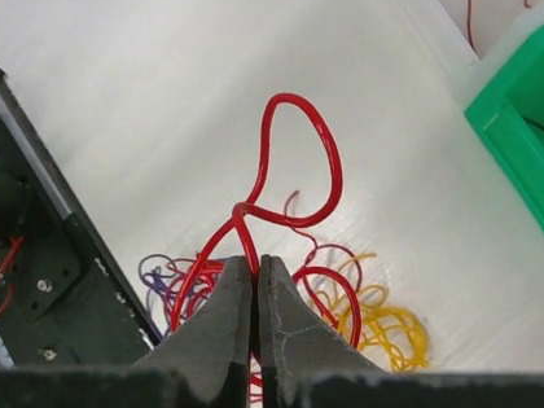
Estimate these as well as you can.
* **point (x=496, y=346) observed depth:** 31.3cm.
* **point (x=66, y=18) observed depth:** 49.2cm.
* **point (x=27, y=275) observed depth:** 44.9cm.
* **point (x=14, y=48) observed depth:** 51.4cm.
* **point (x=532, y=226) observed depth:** 31.5cm.
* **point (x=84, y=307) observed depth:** 42.9cm.
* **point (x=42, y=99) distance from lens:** 48.9cm.
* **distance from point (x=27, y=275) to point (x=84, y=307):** 6.1cm.
